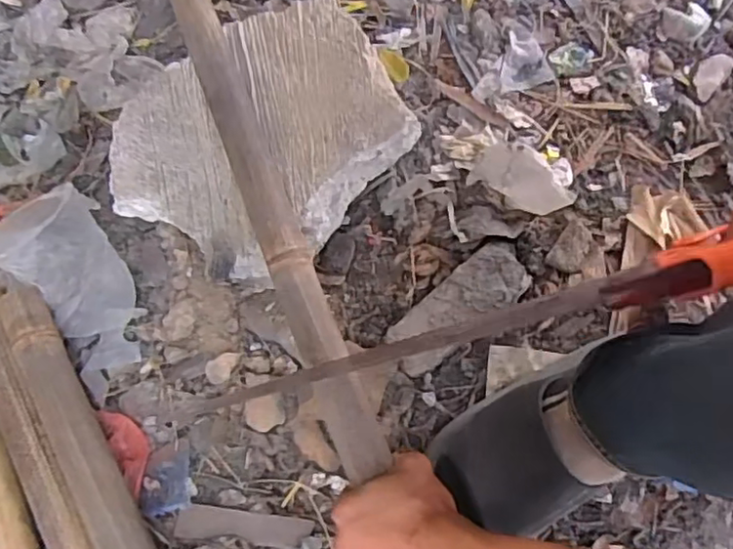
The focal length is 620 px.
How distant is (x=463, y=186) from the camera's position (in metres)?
0.645

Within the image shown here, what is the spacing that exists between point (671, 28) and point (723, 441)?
60.0cm

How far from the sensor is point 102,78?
0.696 metres

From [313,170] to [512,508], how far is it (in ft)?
1.167

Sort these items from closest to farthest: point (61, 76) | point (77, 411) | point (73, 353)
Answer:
point (77, 411) < point (73, 353) < point (61, 76)

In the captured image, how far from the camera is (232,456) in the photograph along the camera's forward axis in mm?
603

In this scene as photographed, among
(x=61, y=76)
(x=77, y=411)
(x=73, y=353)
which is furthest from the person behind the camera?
(x=61, y=76)

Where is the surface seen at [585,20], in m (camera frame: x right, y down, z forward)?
(0.262, -0.304, 0.723)

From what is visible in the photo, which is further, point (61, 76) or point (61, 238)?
point (61, 76)

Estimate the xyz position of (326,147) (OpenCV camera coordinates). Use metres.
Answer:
(-0.039, -0.125, 0.602)

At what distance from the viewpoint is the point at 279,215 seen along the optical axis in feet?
1.822

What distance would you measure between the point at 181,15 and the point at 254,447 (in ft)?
1.408

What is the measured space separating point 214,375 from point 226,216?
0.529ft

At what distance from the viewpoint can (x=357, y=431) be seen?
0.512 m

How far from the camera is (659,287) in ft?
1.310

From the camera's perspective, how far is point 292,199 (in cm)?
59.4

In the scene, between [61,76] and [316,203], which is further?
[61,76]

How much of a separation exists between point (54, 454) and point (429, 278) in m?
0.389

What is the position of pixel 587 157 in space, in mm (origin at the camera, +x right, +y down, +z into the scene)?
(242, -128, 667)

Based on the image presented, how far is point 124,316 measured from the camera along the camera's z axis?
25.02 inches

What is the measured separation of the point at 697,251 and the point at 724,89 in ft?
1.323

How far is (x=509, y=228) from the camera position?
0.618 metres
